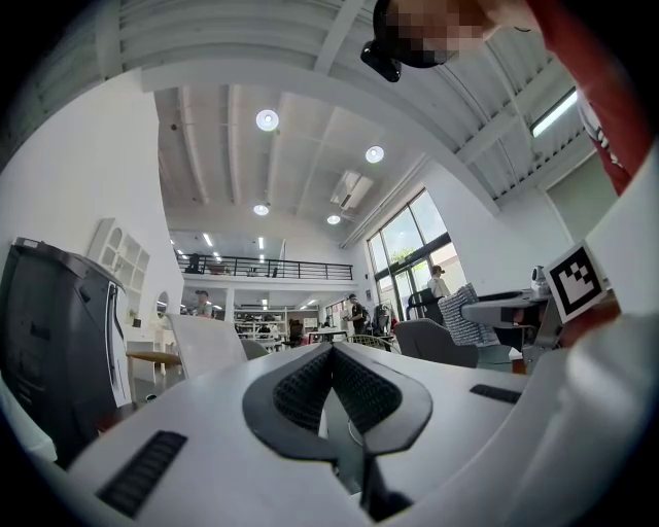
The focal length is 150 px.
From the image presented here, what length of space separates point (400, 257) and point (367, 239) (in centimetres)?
150.9

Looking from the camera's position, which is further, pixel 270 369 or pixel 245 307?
pixel 245 307

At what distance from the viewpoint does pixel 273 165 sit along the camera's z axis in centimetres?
366.1

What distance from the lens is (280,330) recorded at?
176.87 inches

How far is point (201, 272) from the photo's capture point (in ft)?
13.371

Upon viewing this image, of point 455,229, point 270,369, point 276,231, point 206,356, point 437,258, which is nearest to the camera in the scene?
point 270,369

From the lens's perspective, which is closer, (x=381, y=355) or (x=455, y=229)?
(x=381, y=355)

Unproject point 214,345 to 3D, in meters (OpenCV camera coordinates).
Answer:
(-0.473, 0.328, 0.517)

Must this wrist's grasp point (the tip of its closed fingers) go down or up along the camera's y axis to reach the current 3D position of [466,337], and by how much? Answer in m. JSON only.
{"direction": "down", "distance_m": 0.048}

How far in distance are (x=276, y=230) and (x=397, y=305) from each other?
468.4 centimetres

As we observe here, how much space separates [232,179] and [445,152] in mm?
5012

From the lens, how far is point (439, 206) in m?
3.019

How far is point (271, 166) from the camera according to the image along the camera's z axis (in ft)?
12.021

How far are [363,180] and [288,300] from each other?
14.549ft

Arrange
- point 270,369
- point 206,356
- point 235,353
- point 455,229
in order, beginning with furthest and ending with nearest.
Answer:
1. point 455,229
2. point 235,353
3. point 206,356
4. point 270,369

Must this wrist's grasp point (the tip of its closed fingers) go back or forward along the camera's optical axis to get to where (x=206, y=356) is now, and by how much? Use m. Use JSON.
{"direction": "forward", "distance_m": 0.327}

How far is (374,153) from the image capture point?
123.55 inches

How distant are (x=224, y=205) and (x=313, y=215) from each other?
3.141 meters

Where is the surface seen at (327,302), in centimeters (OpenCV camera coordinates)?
(-4.5, 133.5, 567.8)

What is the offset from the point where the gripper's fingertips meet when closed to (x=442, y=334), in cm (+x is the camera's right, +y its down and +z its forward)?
(40.5, 19.5, 35.9)

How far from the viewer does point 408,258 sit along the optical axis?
417.5 cm

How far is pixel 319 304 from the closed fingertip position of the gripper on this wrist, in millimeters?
5648

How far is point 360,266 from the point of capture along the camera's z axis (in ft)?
18.684

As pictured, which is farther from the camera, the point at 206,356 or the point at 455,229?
the point at 455,229

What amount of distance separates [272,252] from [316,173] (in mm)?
2998

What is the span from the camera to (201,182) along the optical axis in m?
3.591

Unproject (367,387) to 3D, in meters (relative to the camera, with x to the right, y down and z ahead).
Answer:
(0.021, 0.066, 0.070)
